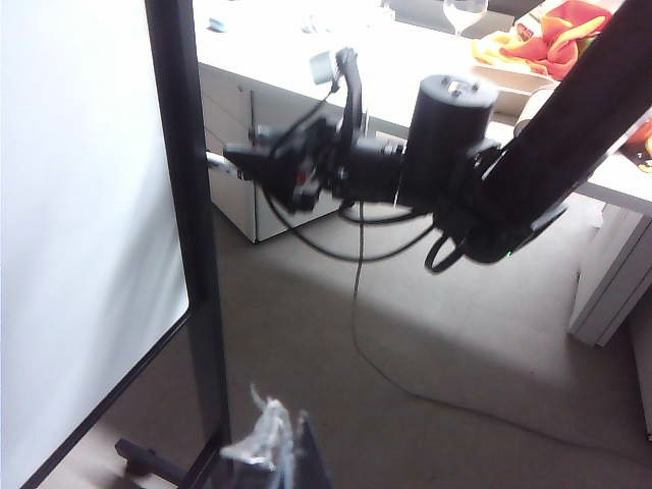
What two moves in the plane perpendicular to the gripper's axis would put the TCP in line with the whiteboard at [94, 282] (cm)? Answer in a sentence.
Shift 19.2 centimeters left and 13.3 centimeters down.
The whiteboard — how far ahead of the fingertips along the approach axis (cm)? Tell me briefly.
About 25.4 centimeters along the axis.
